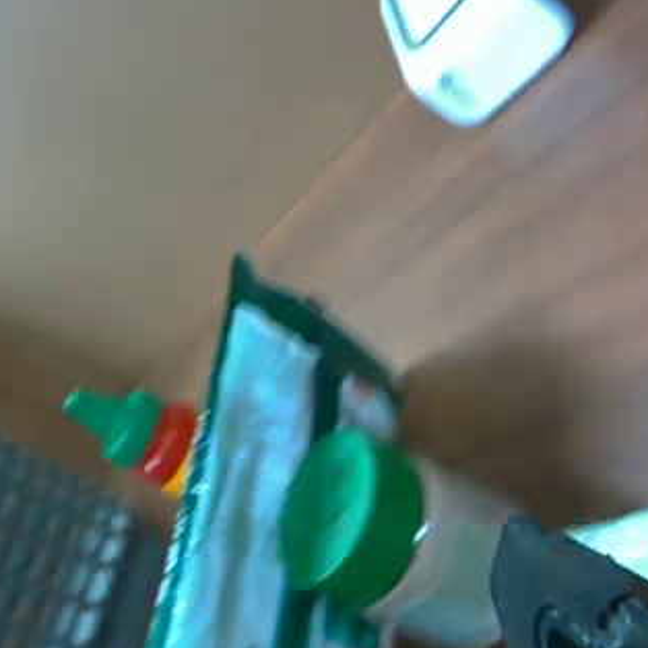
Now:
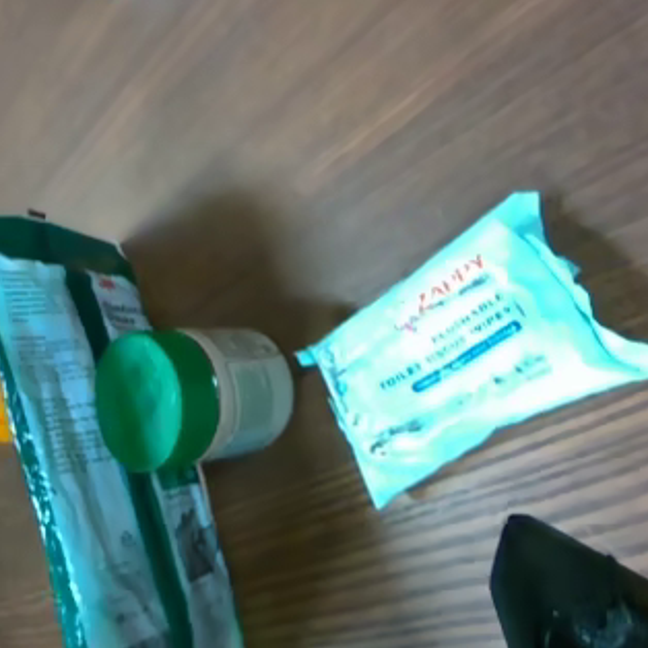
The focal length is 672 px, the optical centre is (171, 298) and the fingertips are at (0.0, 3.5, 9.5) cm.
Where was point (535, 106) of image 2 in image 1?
out of view
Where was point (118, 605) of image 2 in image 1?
out of view
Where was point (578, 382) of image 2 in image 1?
out of view
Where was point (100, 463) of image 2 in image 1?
[263, 556]
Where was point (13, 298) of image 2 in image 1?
[251, 357]
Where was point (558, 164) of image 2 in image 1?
out of view
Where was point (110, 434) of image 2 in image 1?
[288, 533]
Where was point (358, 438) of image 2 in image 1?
out of view
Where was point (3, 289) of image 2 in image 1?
[244, 345]
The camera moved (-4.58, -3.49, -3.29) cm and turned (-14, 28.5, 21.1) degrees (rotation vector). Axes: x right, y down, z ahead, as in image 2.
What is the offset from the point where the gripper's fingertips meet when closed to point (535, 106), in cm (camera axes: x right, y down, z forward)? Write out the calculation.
Match in image 1: out of view, so can't triangulate
Estimated depth ≈ 26.4 cm
Right of the camera ≈ 14.5 cm
Down from the camera ≈ -7.7 cm
From the fingertips = (right, down, depth) - fingertips = (14.5, -7.7, 26.4) - (0.0, 3.5, 9.5) = (14.5, -11.2, 16.9) cm
Between the fingers? no
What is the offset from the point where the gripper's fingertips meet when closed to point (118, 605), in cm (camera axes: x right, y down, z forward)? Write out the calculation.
Match in image 1: out of view, so can't triangulate
Estimated depth ≈ 29.5 cm
Right of the camera = (x - centre x) × depth / focal length = (118 - 171) × 29.5 / 672 = -2.3 cm
Down from the camera = (y - centre y) × depth / focal length = (605 - 298) × 29.5 / 672 = 13.5 cm
From the fingertips = (right, down, depth) - fingertips = (-2.3, 13.5, 29.5) - (0.0, 3.5, 9.5) = (-2.3, 10.0, 20.0) cm
Between the fingers? no
